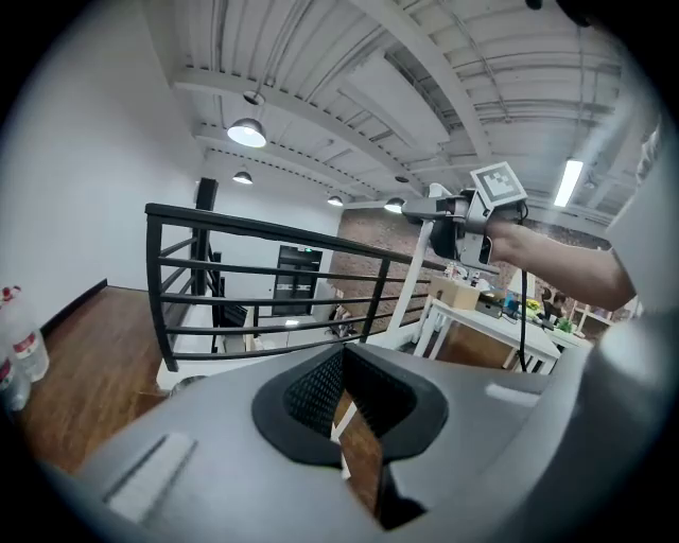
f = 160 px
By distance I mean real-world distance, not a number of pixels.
Straight-line distance, pixel (373,174) to pixel (400,230): 1.83m.
Straight-line distance, pixel (469,356) to pixel (312,197): 6.57m.
Straight-line distance, pixel (411,156) to pixel (196,282): 4.02m.
The camera sees pixel (411,156) at a depth of 2.76m.
Between pixel (196,282) and pixel (312,197), the greater distance from the camera belongs to pixel (312,197).
The photo places pixel (400,230) at a depth of 4.66m.
The range from the camera to pixel (469,356) is 1.57m.
